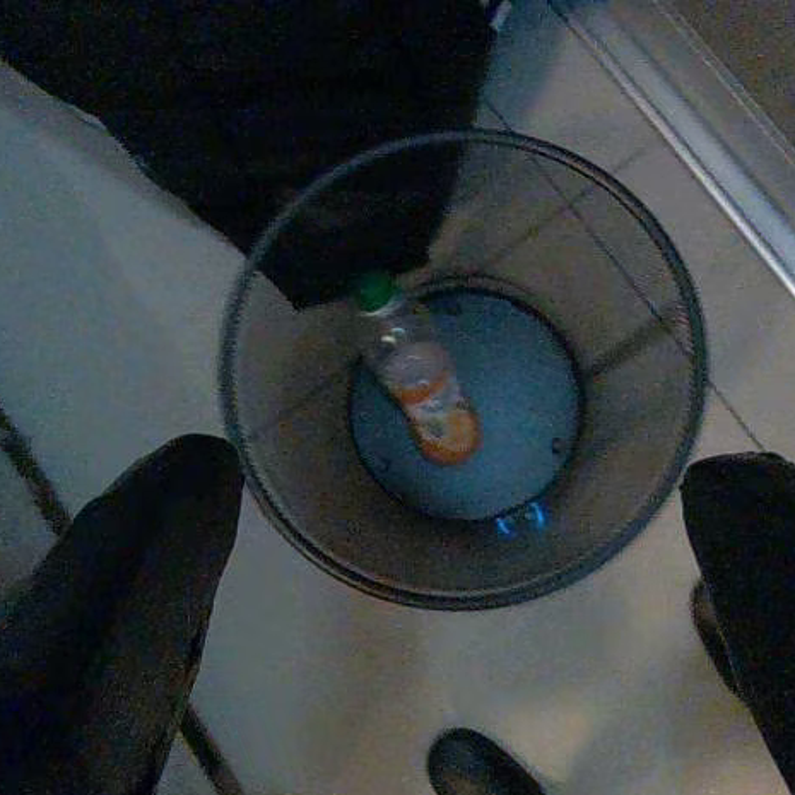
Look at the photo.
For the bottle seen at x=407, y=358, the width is 5.5 centimeters.
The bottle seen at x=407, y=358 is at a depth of 51.7 centimeters.
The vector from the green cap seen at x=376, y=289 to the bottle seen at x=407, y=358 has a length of 6.2 centimeters.
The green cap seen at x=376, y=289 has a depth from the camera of 47.8 centimeters.
